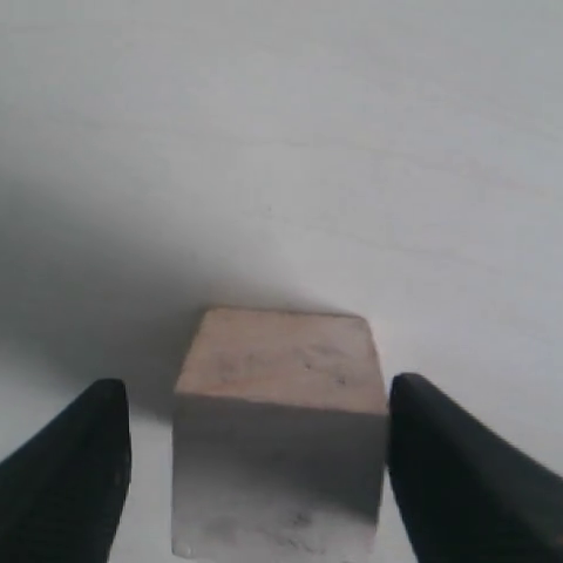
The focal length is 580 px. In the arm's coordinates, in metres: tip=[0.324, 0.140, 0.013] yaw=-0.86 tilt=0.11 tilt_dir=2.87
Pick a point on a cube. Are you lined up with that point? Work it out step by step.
Cube: at (283, 429)
Spot straight below the gripper: (259, 422)
Gap right in the image: about 0.005 m
Gap up in the image: about 0.009 m
Image right, in the arm's axes = (cos(yaw), sin(yaw)) = (cos(-0.86), sin(-0.86)) = (0.652, -0.758)
Image up, in the arm's axes = (-sin(yaw), cos(yaw)) = (0.758, 0.652)
Move = gap right * image right + gap up * image up = 0.005 * (0.652, -0.758) + 0.009 * (0.758, 0.652) = (0.010, 0.002) m
Goal = tip + move = (0.324, 0.140) + (0.010, 0.002) = (0.334, 0.142) m
Distance to move = sqrt(0.010^2 + 0.002^2) = 0.010 m
Lined up (within 0.02 m)? 0.010 < 0.02, so yes
